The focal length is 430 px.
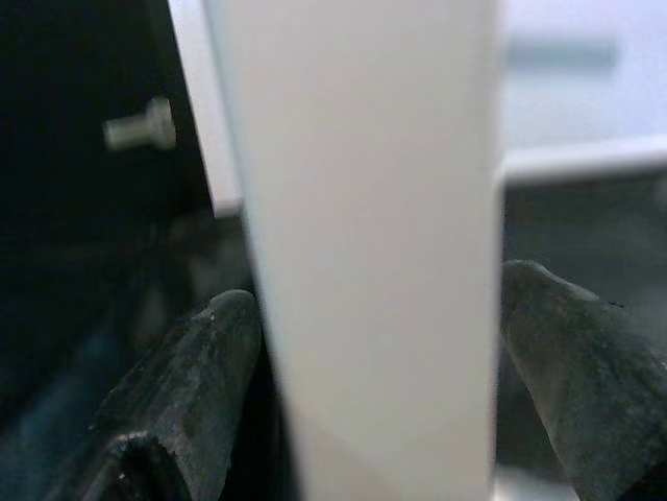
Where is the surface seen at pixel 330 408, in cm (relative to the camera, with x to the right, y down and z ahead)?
(-0.2, 2.6, 7.0)

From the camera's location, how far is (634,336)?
0.202ft

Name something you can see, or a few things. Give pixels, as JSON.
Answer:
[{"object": "white leg", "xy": [365, 210]}]

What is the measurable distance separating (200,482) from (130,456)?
0.053ft

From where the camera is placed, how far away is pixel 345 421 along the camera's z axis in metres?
0.070

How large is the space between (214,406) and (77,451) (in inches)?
0.91

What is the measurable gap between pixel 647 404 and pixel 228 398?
0.066m

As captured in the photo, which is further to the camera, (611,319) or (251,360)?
(251,360)

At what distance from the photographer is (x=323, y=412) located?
0.069m

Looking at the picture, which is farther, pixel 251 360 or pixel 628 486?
pixel 251 360

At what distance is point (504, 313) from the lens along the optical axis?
0.094 m

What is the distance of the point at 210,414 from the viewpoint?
0.233 ft

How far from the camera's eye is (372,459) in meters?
0.073

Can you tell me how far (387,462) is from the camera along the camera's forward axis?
7.4 centimetres

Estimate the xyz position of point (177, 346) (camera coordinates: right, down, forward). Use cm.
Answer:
(-2.6, 1.5, 6.8)

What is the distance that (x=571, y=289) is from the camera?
78 mm
